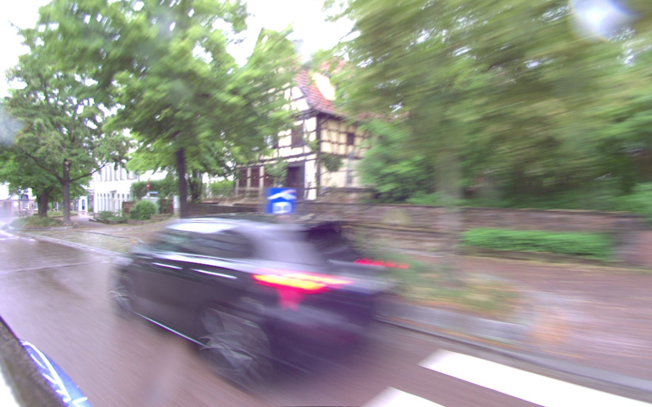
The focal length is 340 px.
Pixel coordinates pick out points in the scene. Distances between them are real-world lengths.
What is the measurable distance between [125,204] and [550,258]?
101 feet

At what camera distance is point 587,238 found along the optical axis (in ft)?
23.9

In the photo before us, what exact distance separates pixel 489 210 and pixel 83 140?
30.4 m

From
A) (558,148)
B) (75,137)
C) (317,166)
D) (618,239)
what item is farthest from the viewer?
(75,137)

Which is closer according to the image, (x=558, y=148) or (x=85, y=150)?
(x=558, y=148)

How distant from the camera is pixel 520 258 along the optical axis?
315 inches

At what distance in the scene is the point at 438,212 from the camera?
9961mm

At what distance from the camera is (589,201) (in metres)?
9.13

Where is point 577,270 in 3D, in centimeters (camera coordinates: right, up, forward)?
(517, -133, 683)

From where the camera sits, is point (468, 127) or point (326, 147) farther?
point (326, 147)

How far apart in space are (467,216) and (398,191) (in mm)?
2333

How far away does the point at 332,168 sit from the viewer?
19.4 metres

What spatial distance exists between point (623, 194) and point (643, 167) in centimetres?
80

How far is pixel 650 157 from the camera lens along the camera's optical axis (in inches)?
359

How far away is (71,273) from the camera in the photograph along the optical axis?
26.8ft

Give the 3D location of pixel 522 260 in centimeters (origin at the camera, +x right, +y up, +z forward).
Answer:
(468, -133, 787)

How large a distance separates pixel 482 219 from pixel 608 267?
113 inches

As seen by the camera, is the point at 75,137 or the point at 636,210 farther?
the point at 75,137

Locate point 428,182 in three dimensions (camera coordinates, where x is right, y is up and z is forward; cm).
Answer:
(385, 68, 1210)

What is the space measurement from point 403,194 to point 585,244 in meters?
5.30

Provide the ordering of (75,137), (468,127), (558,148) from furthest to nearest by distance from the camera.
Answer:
1. (75,137)
2. (558,148)
3. (468,127)

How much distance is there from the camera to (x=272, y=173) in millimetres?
20977

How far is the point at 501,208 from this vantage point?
29.5ft
